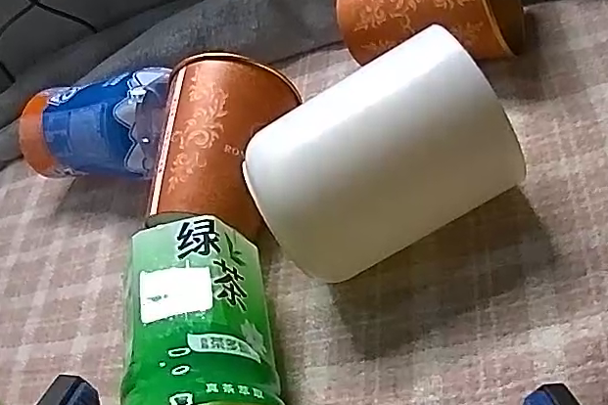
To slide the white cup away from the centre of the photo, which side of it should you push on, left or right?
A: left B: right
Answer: A: left
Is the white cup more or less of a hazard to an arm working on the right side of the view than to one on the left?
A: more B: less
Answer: A: more
